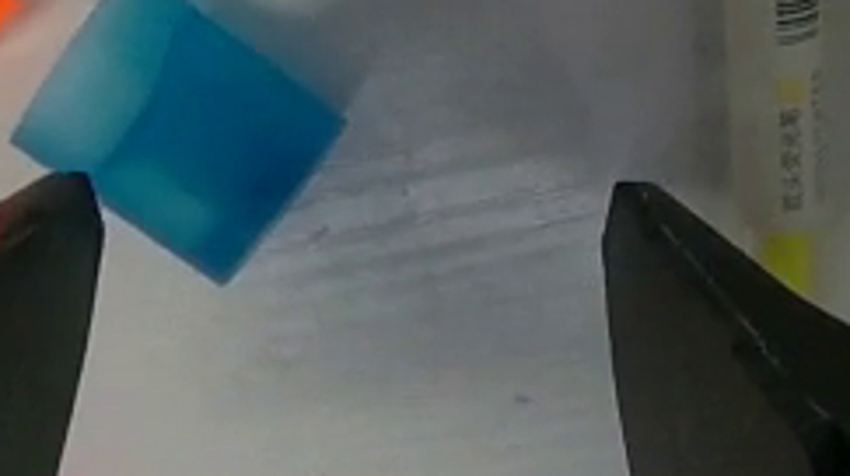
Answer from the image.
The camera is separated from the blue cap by 0.156 meters.
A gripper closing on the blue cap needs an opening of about 0.031 meters.
